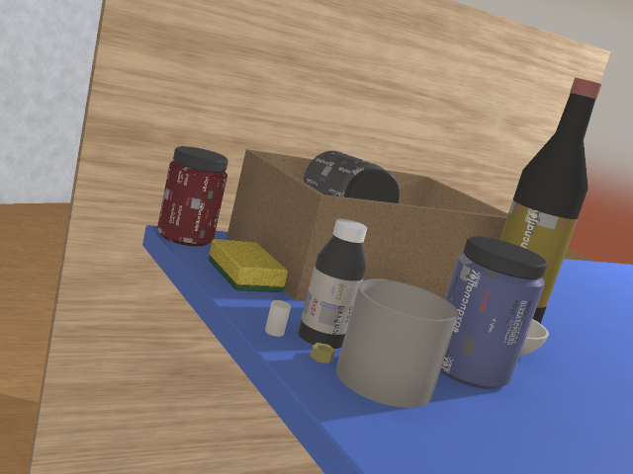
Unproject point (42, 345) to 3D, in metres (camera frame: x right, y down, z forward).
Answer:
(-0.895, 0.353, 2.367)

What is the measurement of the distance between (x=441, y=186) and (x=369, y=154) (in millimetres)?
447

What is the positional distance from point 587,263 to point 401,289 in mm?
803

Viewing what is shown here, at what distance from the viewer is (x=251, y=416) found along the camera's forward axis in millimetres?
1560

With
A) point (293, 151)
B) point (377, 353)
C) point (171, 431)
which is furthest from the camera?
point (171, 431)

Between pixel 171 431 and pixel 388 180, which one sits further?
pixel 171 431

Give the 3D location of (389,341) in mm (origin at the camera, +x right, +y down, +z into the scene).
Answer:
(60, 85, 595)

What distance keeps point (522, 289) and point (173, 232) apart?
0.42 metres

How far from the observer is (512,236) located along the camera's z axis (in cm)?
84.0

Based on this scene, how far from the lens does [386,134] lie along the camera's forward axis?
147.3 centimetres

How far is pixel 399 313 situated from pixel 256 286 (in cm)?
23.8

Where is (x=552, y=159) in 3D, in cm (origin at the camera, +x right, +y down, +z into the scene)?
(26.4, -8.7, 81.3)

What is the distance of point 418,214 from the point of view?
83.2 cm

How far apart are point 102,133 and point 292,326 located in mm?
637

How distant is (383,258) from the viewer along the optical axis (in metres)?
0.83

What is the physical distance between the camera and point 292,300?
788 mm

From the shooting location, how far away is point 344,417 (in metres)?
0.57

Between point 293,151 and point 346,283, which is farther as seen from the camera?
point 293,151

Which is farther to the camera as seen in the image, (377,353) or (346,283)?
(346,283)

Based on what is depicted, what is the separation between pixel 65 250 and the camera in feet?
4.06

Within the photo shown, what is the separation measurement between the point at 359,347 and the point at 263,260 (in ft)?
0.76

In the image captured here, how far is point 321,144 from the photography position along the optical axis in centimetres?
140.8

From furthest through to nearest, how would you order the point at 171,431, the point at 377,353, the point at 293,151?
the point at 171,431
the point at 293,151
the point at 377,353
